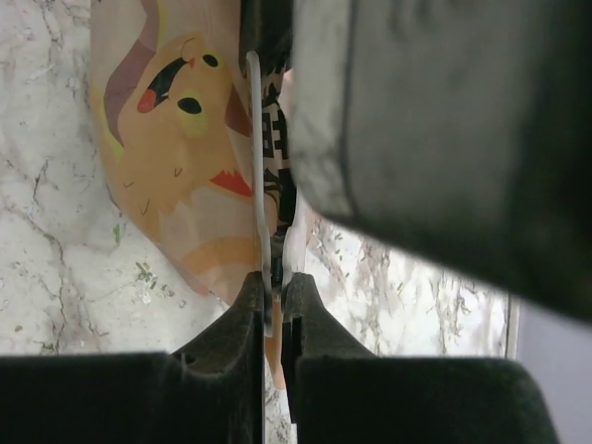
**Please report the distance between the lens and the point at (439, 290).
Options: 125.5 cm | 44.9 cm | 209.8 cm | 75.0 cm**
44.9 cm

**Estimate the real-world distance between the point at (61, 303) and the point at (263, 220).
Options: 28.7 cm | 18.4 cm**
18.4 cm

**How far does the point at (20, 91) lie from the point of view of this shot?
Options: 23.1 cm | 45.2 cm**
23.1 cm

